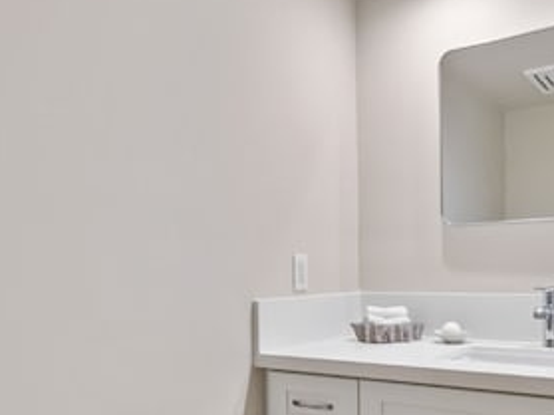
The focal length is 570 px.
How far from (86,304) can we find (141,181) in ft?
1.06

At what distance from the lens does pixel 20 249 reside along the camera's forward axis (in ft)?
4.08

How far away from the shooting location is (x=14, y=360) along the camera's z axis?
1.21m

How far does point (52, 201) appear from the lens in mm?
1305

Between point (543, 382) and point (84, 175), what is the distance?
44.3 inches

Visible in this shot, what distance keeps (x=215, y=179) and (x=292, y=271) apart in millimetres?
426

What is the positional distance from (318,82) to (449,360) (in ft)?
3.57

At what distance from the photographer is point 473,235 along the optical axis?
1.94 meters

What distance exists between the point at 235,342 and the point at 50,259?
59 centimetres

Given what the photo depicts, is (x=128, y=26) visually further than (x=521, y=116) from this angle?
No

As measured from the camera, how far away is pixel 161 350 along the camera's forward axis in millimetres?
1471

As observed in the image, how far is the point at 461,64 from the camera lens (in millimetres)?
2018

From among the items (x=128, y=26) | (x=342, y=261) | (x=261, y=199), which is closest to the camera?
(x=128, y=26)

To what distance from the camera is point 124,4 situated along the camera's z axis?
150cm

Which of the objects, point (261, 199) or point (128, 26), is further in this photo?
point (261, 199)

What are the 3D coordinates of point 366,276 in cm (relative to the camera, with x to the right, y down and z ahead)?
(35, 27, 218)

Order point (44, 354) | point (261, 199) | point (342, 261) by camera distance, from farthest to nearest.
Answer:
point (342, 261)
point (261, 199)
point (44, 354)

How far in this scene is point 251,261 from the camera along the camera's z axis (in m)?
1.74

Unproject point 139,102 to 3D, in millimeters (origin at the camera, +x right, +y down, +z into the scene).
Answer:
(-317, -246, 1498)

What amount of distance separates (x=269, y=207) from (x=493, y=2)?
41.5 inches

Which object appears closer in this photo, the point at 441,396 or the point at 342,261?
the point at 441,396

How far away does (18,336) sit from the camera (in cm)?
122

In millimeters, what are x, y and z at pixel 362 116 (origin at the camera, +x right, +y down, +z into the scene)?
(347, -350, 2257)
